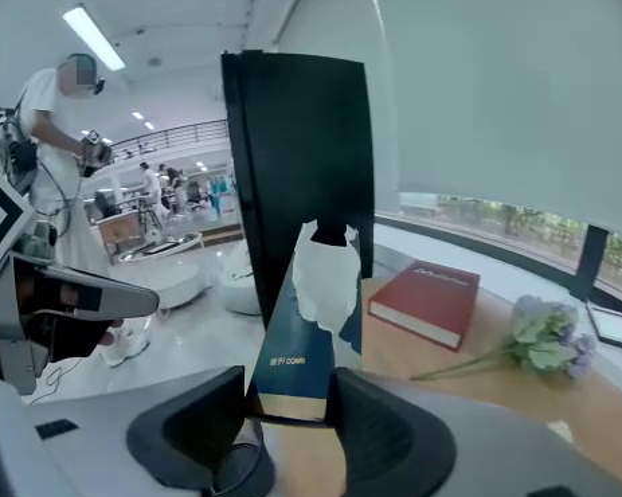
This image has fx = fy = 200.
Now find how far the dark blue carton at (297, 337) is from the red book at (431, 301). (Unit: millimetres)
336 millimetres

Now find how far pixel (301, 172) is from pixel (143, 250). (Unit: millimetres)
1253 millimetres

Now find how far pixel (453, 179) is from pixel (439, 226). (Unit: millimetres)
329 millimetres

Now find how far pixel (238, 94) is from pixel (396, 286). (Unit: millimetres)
559 millimetres

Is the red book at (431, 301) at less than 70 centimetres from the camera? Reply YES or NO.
YES

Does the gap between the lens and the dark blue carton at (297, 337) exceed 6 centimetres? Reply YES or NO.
YES

